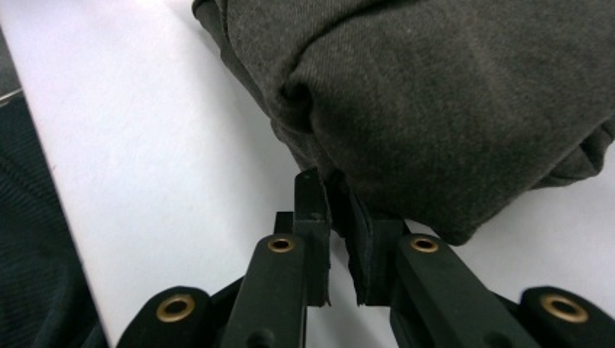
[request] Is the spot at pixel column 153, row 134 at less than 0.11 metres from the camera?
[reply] no
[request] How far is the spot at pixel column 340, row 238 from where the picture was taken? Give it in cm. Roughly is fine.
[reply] 10 centimetres
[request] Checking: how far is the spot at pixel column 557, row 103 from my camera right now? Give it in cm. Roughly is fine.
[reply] 7 centimetres
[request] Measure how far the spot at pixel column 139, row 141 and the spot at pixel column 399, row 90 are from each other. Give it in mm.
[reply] 131 millimetres
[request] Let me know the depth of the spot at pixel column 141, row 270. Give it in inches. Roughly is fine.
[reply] 5 inches
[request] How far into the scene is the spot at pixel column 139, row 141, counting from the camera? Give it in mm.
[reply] 151 millimetres
